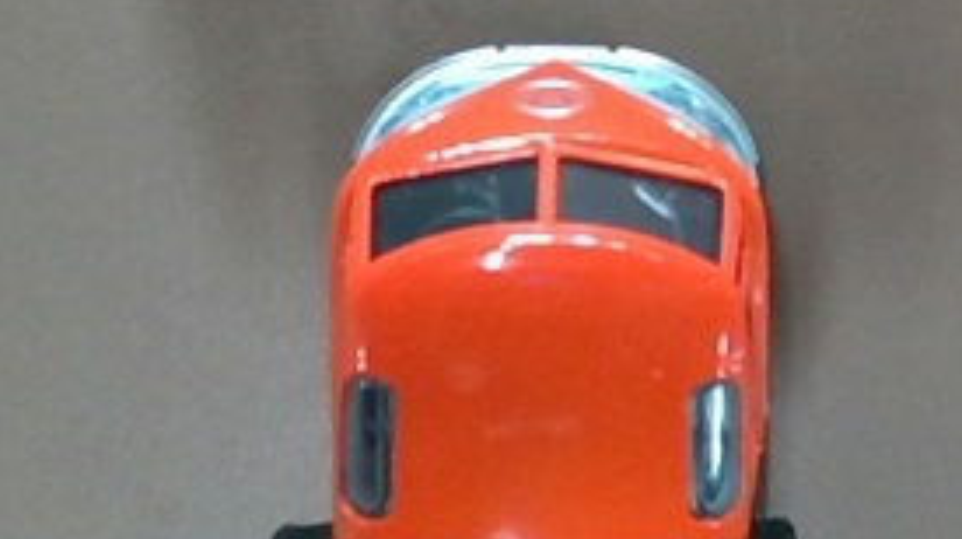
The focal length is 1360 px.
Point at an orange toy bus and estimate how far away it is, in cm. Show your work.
Position in the image: (547, 215)
Endpoints: (337, 476), (757, 476)
Apparent span = 757 - 337 = 420 px
Physical span ≈ 4.2 cm
Distance from the camera = focal length × physical span / apparent span = 1360 × 4.2 / 420 = 13.6 cm
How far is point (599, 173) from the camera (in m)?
0.137
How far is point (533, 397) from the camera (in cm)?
13.1
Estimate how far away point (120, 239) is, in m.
0.173
